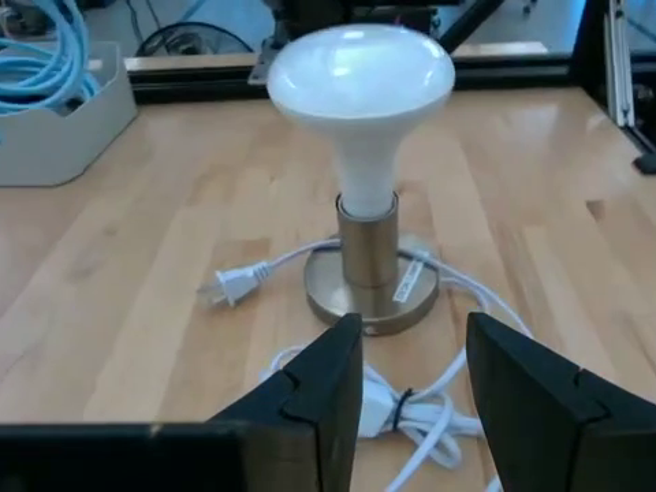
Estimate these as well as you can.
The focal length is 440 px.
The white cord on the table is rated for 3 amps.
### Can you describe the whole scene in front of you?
A small lamp with a round metal base and a large white bulb stands on a light wooden table, with its white cord and plug lying around it. A pale bin with coiled blue cable sits at the left, and black framing runs along the back of the table. My two dark gripper fingers are at the bottom of the view.

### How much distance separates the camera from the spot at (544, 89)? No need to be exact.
~0.56 m

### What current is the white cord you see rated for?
3 amps

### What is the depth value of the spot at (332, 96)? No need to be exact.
~0.20 m

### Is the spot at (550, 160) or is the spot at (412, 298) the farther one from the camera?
the spot at (550, 160)

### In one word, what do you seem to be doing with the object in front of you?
Grasping

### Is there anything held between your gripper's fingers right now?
No, nothing is held between my fingers.

